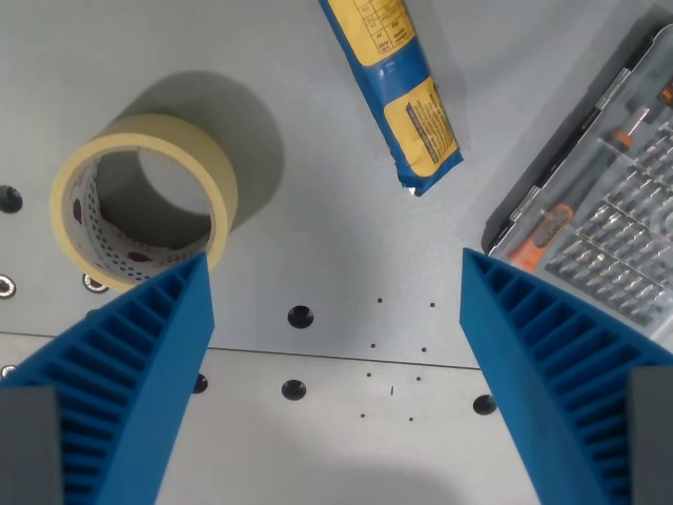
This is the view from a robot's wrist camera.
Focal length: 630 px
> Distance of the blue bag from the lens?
33.9 centimeters
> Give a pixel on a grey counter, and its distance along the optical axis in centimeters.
(315, 253), 41.0 centimeters
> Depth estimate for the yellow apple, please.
not in the image
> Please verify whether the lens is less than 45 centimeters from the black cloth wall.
not in the image
